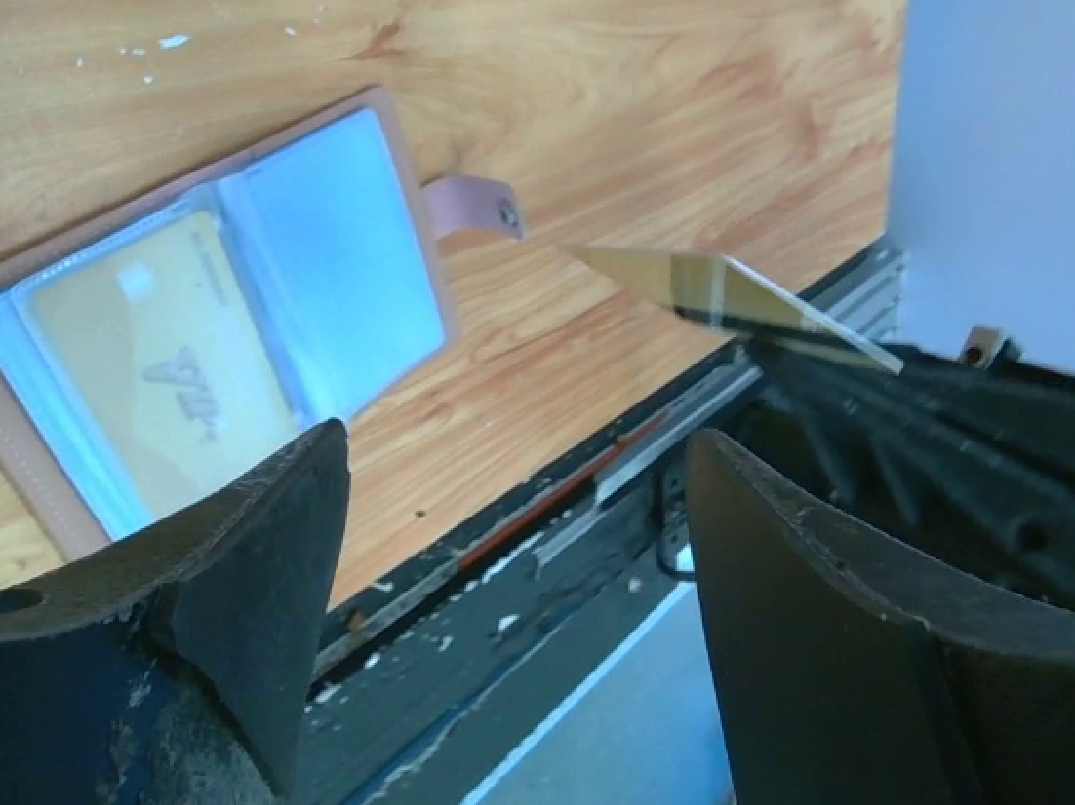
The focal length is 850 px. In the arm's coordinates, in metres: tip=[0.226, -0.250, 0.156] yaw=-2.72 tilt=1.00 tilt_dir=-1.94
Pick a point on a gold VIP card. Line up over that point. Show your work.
Gold VIP card: pixel (143, 322)
Spot straight below the gripper: (153, 320)
Gap right in the picture ~ -0.003 m
Gap up in the picture ~ 0.000 m
Picture right, in the arm's axes = (cos(yaw), sin(yaw)) = (cos(-2.72), sin(-2.72)) = (-0.912, -0.409)
Picture up, in the arm's axes = (-sin(yaw), cos(yaw)) = (0.409, -0.912)
Move = gap right * picture right + gap up * picture up = -0.003 * (-0.912, -0.409) + 0.000 * (0.409, -0.912) = (0.003, 0.001) m
New position = tip + move = (0.226, -0.250) + (0.003, 0.001) = (0.229, -0.249) m
Distance to move = sqrt(0.003**2 + 0.001**2) = 0.003 m
Lined up already (within 0.02 m)? 0.003 < 0.02, so yes
